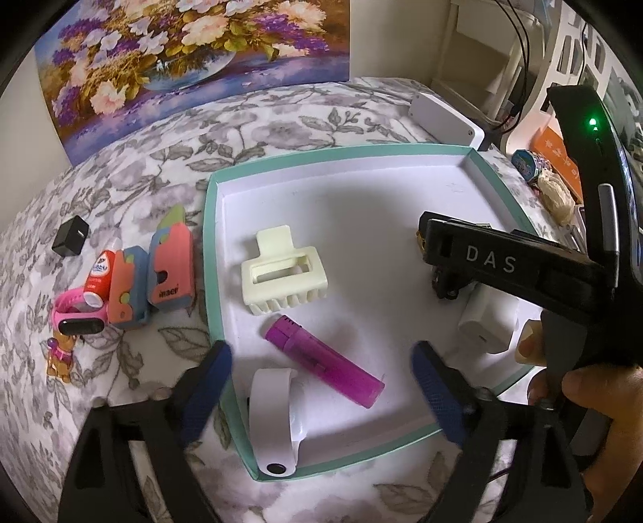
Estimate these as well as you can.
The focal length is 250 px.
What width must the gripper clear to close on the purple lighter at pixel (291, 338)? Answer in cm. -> 2
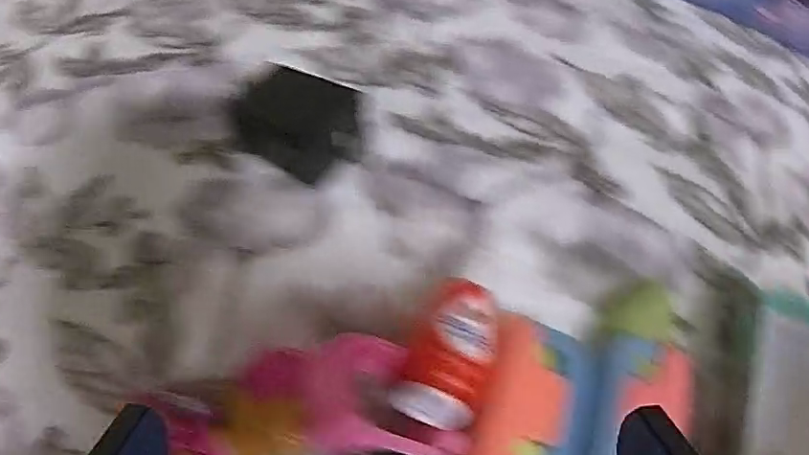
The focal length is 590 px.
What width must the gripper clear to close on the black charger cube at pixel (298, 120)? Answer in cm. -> 6
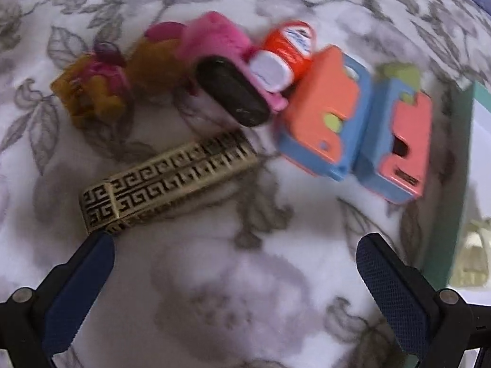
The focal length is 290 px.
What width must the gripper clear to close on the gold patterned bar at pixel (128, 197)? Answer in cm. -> 2
